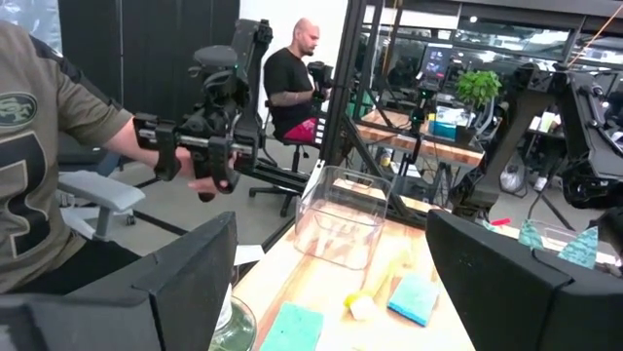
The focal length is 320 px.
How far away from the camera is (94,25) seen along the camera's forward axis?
2.131m

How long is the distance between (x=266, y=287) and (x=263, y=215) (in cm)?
197.7

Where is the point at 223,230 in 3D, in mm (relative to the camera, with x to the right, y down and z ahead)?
(-24, 16, 90)

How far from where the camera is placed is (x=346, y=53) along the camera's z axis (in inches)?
29.26

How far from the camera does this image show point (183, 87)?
307.4 centimetres

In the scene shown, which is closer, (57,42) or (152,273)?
(152,273)

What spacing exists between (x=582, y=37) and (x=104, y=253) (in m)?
5.206

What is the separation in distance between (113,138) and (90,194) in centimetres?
27.5

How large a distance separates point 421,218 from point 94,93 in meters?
0.772

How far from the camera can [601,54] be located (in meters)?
3.797

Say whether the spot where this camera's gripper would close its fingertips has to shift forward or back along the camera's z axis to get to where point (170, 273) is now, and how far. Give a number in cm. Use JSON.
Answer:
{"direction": "back", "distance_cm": 4.4}

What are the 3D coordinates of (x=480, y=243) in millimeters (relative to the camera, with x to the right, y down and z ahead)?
(43, 18, 80)

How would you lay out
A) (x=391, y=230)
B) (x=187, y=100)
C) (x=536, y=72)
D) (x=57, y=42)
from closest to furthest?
1. (x=536, y=72)
2. (x=391, y=230)
3. (x=57, y=42)
4. (x=187, y=100)

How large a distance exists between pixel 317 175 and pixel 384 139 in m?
1.082

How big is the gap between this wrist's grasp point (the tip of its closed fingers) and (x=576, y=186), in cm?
49.0

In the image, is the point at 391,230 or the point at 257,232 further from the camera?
the point at 257,232

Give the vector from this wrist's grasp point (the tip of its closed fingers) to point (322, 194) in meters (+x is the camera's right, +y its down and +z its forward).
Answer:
(0.025, 0.036, 0.730)

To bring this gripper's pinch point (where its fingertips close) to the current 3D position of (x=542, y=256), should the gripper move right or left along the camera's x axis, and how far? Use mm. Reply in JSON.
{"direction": "right", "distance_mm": 43}

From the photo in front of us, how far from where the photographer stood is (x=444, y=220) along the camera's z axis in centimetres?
9.7

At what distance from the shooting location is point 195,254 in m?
0.074

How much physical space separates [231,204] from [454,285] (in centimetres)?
256.4

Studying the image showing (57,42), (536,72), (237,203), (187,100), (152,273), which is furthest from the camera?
(187,100)

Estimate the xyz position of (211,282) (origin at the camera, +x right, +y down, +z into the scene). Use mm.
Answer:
(-26, 28, 83)

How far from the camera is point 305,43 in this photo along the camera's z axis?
203.5 centimetres

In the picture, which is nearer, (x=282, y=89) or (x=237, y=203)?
(x=282, y=89)

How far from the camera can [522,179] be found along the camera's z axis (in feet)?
11.909

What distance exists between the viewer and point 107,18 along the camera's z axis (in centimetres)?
219.8
